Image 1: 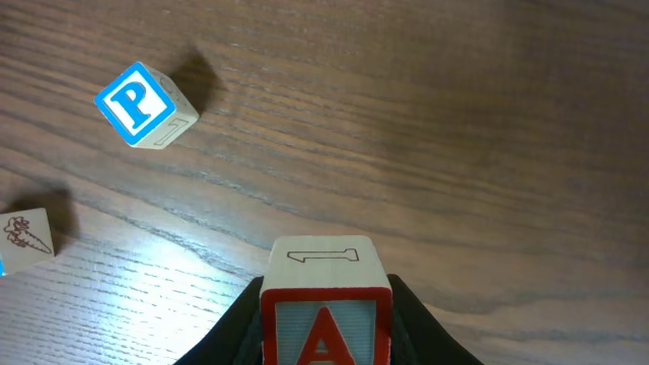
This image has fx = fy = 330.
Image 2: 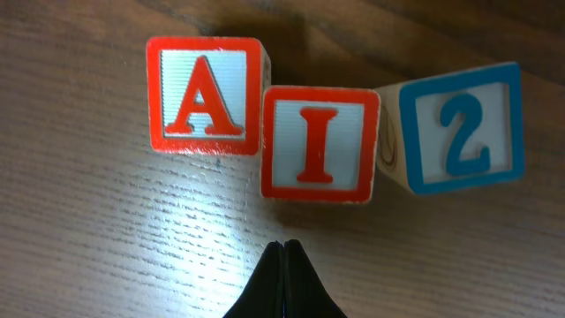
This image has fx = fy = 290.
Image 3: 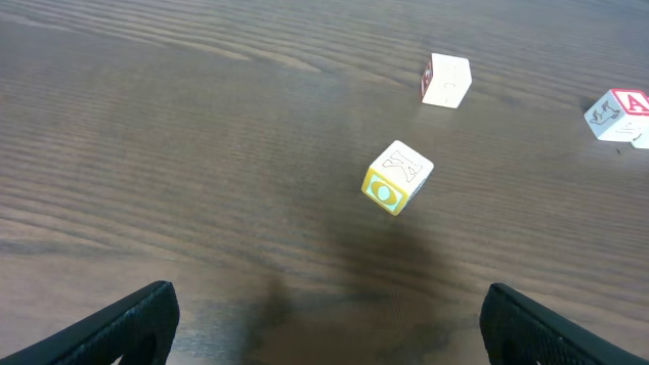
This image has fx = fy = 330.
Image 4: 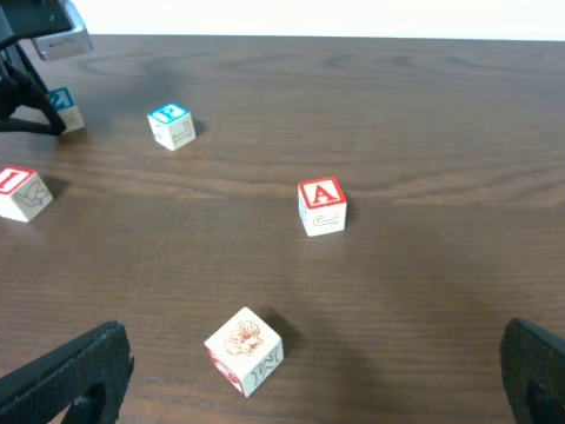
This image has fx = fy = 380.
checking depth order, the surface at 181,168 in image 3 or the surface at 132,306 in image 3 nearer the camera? the surface at 132,306 in image 3
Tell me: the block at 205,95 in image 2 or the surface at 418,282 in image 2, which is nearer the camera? the block at 205,95 in image 2
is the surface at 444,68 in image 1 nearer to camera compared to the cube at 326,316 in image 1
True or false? false
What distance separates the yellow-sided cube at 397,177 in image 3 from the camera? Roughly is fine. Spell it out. one hundred ninety-nine millimetres
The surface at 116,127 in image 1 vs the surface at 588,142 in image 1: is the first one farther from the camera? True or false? false
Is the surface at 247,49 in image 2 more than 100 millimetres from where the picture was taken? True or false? false
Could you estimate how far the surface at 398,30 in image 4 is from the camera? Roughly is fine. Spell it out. five hundred forty-seven millimetres
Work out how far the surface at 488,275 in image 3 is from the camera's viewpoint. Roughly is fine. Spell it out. two hundred two millimetres
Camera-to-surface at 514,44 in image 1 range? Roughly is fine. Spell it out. one hundred seventy-seven millimetres
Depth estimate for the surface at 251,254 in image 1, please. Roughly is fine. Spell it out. one hundred eighty-five millimetres
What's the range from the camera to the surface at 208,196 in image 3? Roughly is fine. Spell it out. two hundred fourteen millimetres
